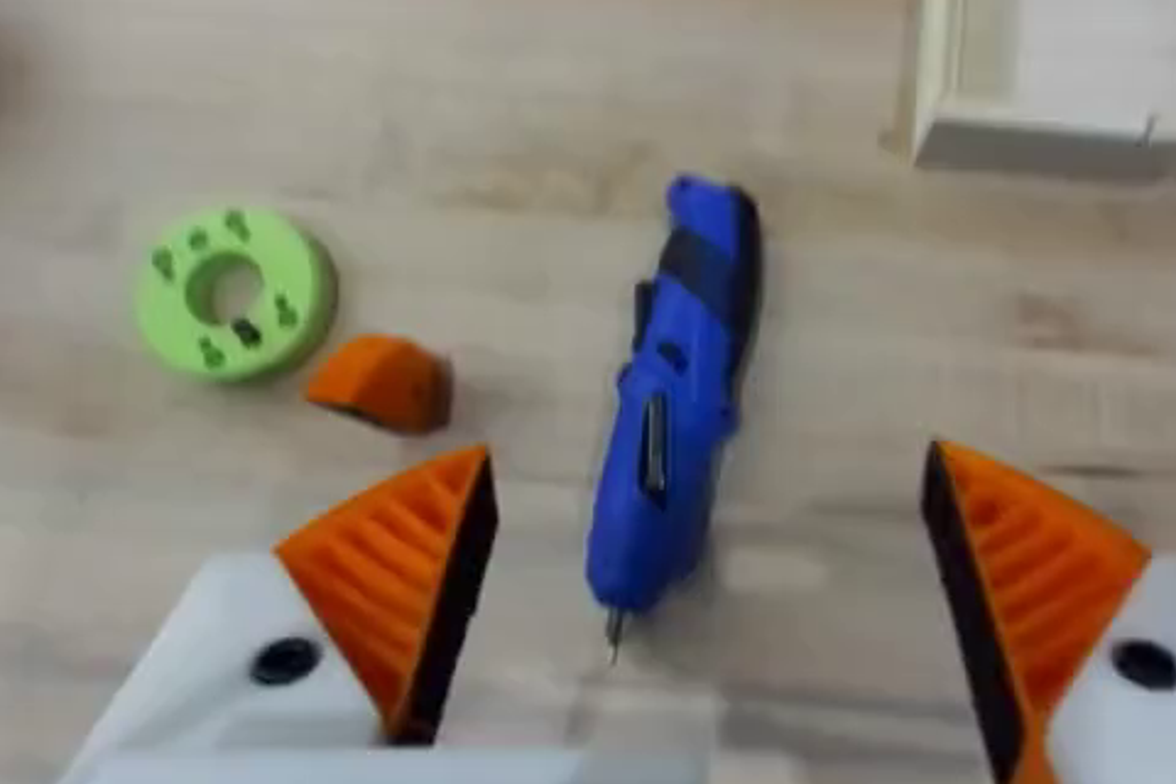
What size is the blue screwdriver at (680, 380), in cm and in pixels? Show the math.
Physical size ≈ 19.5 cm
Opposite edges: (635, 612), (719, 184)
Size in pixels = √((719 - 635)² + (612 - 184)²) = 436 px
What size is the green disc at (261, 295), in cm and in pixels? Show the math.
Physical size ≈ 9.1 cm
Opposite edges: (138, 295), (334, 295)
Size in pixels = 334 - 138 = 196 px
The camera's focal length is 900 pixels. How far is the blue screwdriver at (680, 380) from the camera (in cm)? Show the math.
Distance from the camera = focal length × physical size / size in pixels = 900 × 19.5 / 436 = 40.3 cm
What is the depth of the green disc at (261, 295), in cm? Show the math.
Distance from the camera = focal length × physical size / size in pixels = 900 × 9.1 / 196 = 41.8 cm
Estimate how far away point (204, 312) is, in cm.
43.4
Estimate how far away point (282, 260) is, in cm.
42.5
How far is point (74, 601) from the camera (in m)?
0.422
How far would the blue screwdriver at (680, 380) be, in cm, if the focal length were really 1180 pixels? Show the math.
Distance from the camera = focal length × physical size / size in pixels = 1180 × 19.5 / 436 = 52.8 cm
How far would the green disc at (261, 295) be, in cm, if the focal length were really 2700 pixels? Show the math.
Distance from the camera = focal length × physical size / size in pixels = 2700 × 9.1 / 196 = 125.4 cm
